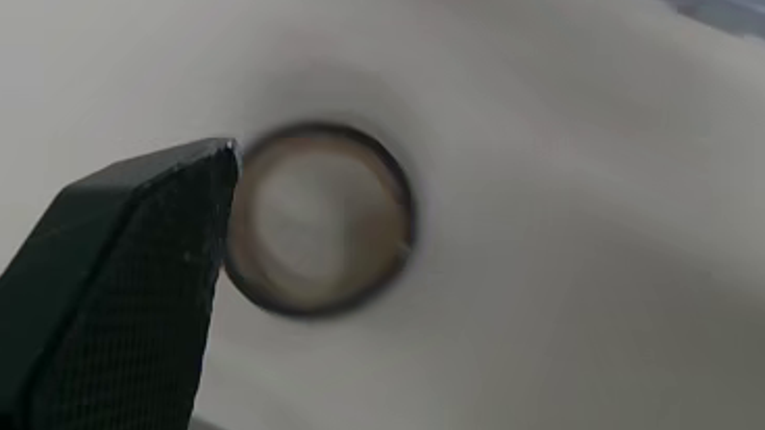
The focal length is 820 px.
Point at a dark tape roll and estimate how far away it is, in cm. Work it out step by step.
Pixel: (386, 241)
Edges: (319, 124), (319, 316)
Span in the image = 316 - 124 = 192 px
Actual span ~ 4.2 cm
Distance from the camera = focal length * actual span / span in the image = 820 * 4.2 / 192 = 17.9 cm
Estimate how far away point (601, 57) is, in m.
0.19
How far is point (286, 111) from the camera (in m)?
0.19
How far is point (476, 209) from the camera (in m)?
0.18
